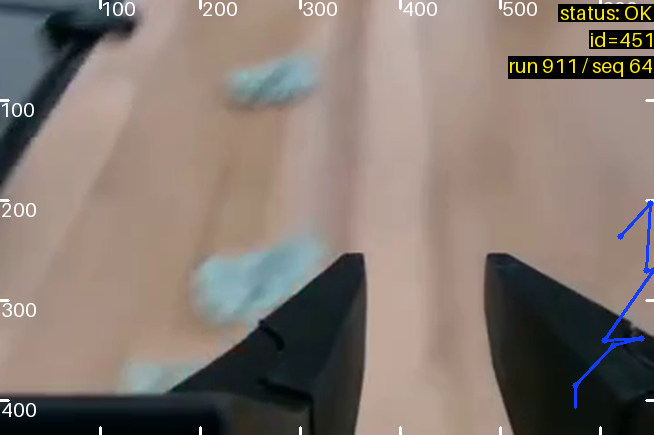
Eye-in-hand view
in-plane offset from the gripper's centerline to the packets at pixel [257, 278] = 6 centimeters left, then 8 centimeters down
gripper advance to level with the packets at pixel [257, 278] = 14 centimeters
